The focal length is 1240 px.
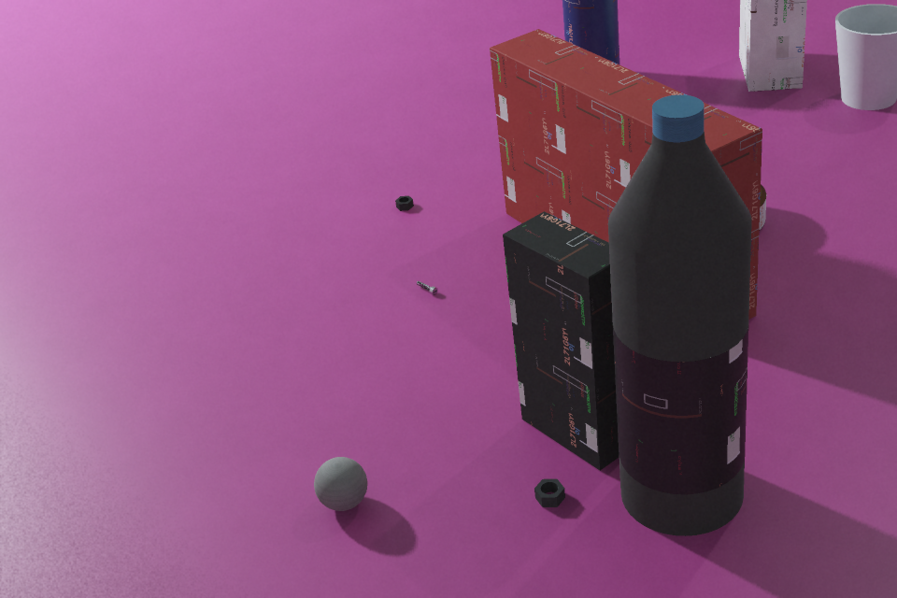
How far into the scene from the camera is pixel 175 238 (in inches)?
50.68

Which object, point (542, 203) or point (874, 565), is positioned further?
point (542, 203)

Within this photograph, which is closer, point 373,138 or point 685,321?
point 685,321

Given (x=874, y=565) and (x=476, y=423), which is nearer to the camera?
(x=874, y=565)

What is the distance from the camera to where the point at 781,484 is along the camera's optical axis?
2.945 ft

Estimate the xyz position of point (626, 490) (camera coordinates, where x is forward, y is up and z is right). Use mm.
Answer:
(882, -136, 127)

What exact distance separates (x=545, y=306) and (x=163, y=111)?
2.701 ft

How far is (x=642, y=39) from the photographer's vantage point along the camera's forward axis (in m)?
1.56

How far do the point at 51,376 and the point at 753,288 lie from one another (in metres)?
0.62

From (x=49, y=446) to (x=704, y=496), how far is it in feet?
1.77

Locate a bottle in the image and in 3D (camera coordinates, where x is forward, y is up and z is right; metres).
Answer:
(680,329), at (0.765, -0.019, 0.144)

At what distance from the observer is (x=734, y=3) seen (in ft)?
5.33

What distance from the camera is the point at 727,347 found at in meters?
0.78

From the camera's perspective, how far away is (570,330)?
876mm

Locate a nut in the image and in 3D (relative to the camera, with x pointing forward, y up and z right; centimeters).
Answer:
(405, 203), at (127.6, 9.9, -4.5)

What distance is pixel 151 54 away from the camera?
1708 mm

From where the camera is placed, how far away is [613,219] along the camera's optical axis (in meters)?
0.77

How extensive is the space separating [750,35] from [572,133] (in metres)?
0.39

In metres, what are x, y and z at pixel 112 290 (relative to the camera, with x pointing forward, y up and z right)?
(1.219, 0.009, -0.331)
